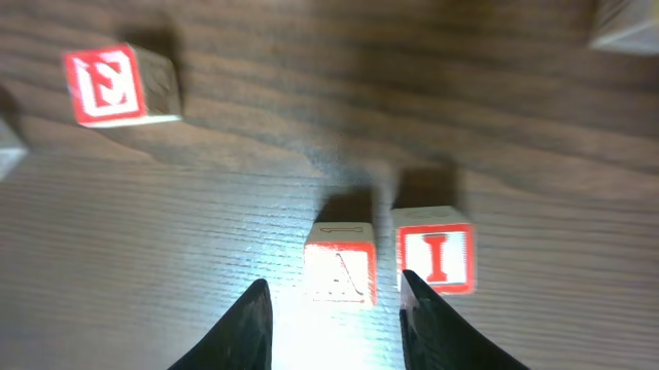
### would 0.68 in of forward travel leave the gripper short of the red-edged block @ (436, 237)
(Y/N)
Y

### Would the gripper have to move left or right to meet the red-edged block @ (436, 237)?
right

